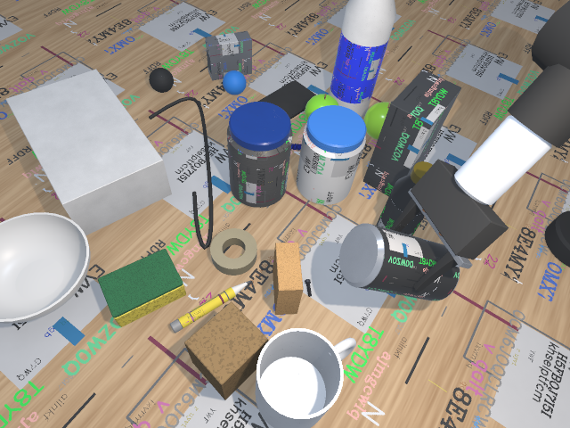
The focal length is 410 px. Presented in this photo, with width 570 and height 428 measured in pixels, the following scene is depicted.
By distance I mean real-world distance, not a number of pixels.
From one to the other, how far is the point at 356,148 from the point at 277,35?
462 mm

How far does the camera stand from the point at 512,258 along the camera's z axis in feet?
2.005

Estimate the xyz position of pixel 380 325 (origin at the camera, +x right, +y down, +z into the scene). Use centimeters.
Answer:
(12.4, 14.5, 53.8)

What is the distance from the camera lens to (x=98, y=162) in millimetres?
556

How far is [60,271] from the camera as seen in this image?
0.545 m

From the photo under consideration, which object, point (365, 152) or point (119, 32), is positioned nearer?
point (365, 152)

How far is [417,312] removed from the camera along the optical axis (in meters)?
0.552

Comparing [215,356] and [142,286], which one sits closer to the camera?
[215,356]

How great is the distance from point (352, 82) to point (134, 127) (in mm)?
351

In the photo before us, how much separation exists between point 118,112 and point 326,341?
444 millimetres

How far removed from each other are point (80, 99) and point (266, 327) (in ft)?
1.428

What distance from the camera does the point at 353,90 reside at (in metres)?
0.697

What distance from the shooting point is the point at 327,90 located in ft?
2.614

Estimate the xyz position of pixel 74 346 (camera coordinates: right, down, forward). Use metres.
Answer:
(-0.252, 0.159, 0.497)

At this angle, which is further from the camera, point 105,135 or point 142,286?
point 105,135

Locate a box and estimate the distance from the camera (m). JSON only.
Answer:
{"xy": [410, 129], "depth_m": 0.549}

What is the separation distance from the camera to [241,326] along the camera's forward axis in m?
0.444

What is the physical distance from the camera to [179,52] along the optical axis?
0.831 m

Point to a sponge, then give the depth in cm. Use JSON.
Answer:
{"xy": [142, 287], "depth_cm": 50.5}
